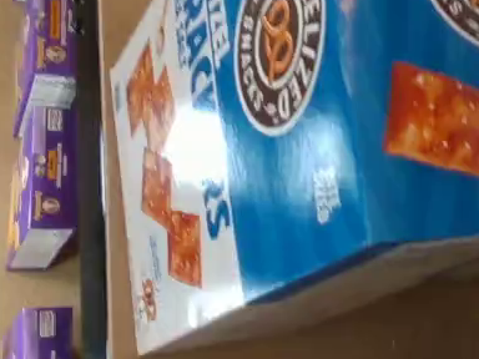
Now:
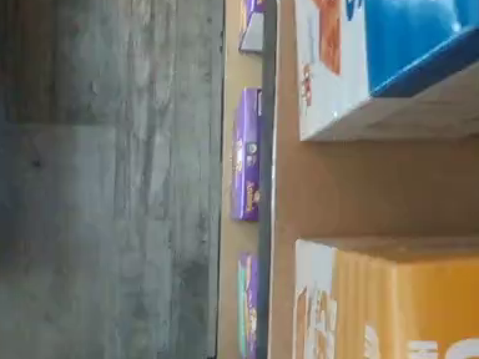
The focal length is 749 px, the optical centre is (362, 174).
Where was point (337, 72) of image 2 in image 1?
[197, 285]
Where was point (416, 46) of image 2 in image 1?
[304, 259]
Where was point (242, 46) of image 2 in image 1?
[12, 265]
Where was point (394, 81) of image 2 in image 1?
[276, 289]
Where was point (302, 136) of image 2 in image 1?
[141, 351]
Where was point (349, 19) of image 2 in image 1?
[213, 237]
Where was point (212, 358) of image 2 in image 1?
out of view
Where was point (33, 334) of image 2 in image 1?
out of view
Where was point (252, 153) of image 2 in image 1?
out of view
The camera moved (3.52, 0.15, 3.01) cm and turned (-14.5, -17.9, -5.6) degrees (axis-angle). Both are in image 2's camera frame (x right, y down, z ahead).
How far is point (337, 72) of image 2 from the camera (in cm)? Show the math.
Same point in image 1: (197, 285)
Lens distortion: small
With the camera's turn undone = (197, 285) rotated by (14.5, 17.9, 5.6) degrees = (434, 88)
Parallax in x = 434 - 337 = 97 px
Pixels from centre = 434 - 362 = 72 px
Depth = (focal length * move right - pixels from centre * move ahead) / parallax = (749 * 3.52 - 72 * 3.01) / 97 = (2636.48 - 216.72) / 97 = 2419.76 / 97 = 24.9 cm
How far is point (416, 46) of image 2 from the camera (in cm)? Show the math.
Same point in image 1: (304, 259)
Lens distortion: small
With the camera's turn undone = (304, 259) rotated by (14.5, 17.9, 5.6) degrees = (544, 72)
Parallax in x = 544 - 416 = 128 px
Pixels from centre = 544 - 362 = 182 px
Depth = (focal length * move right - pixels from centre * move ahead) / parallax = (749 * 3.52 - 182 * 3.01) / 128 = (2636.48 - 547.82) / 128 = 2088.66 / 128 = 16.3 cm
